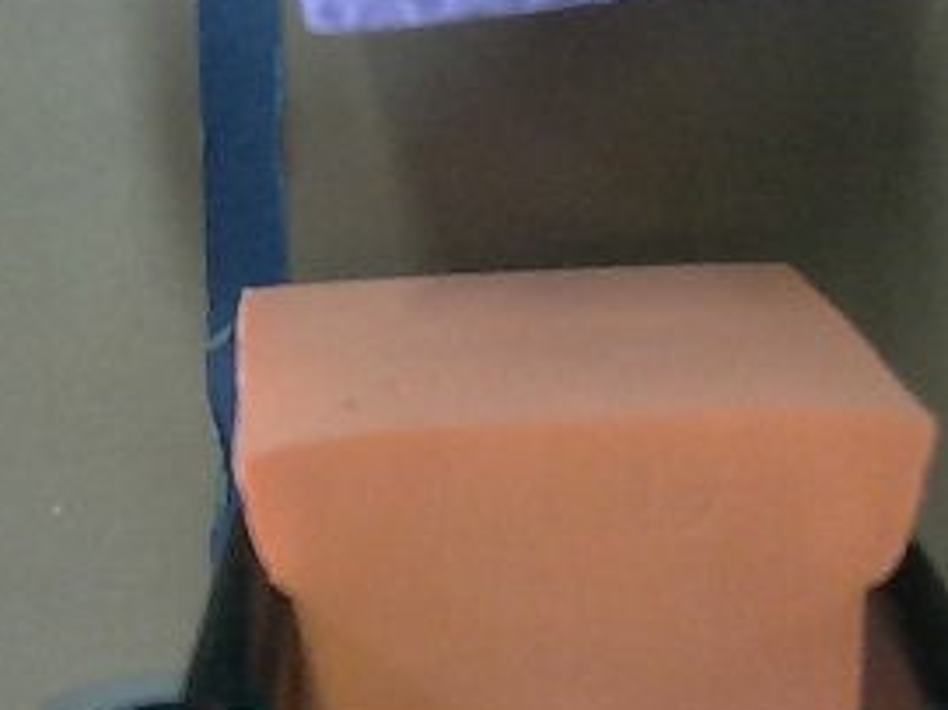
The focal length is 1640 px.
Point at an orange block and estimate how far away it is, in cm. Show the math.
Position in the image: (582, 515)
Edge pixels: (302, 652), (858, 652)
Span in pixels = 858 - 302 = 556 px
True span ≈ 4.7 cm
Depth = focal length · true span / span in pixels = 1640 · 4.7 / 556 = 13.9 cm
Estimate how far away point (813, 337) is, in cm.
15.2
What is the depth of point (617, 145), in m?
0.196
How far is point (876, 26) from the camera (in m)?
0.193
